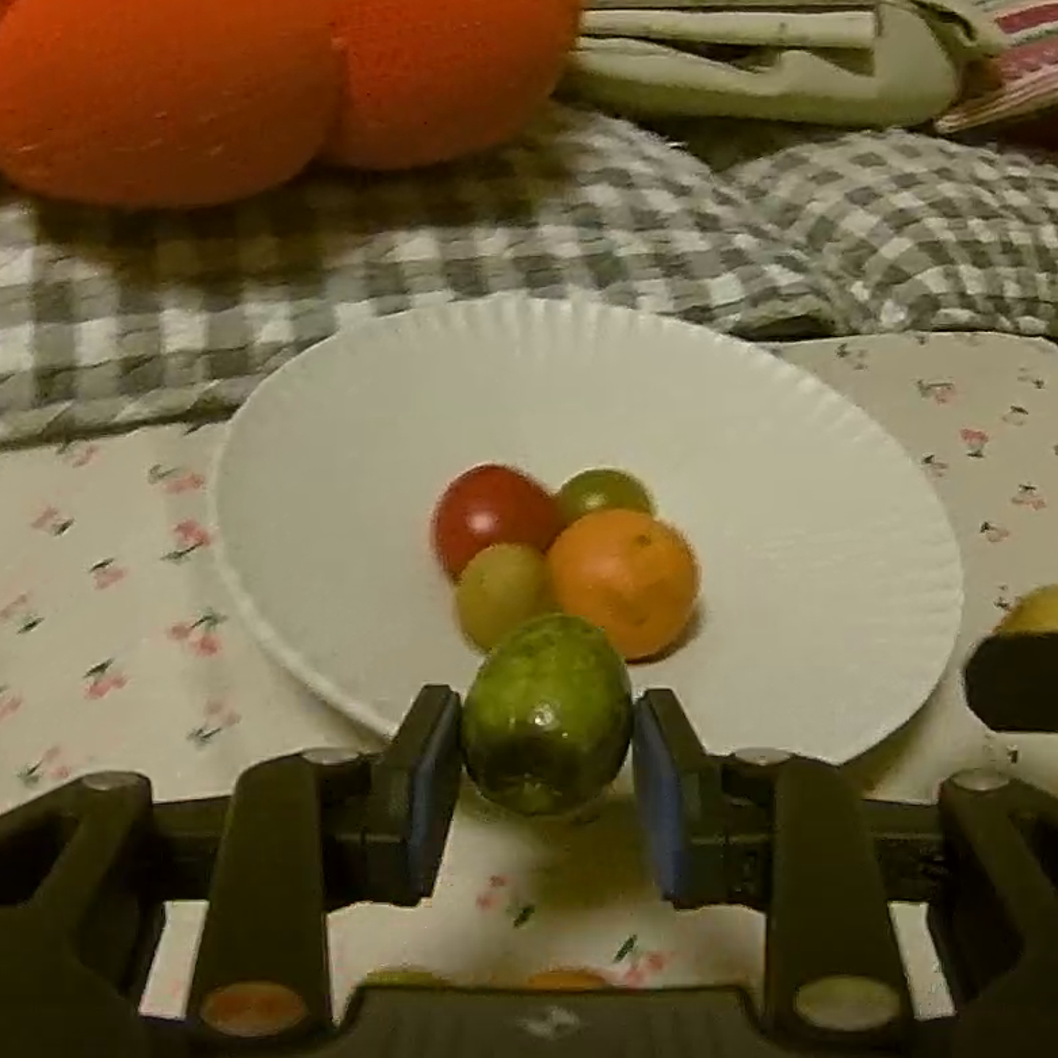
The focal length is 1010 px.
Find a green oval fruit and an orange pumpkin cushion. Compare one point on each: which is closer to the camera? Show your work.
Green oval fruit: pixel (550, 691), depth ≈ 14.5 cm
Orange pumpkin cushion: pixel (99, 49), depth ≈ 28.6 cm
Compare the depths: 14.5 < 28.6
Closer to the camera: green oval fruit
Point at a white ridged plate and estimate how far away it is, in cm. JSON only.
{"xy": [829, 606], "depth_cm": 28.2}
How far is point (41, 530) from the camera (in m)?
0.288
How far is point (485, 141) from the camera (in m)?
0.390
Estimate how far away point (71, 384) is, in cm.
31.5
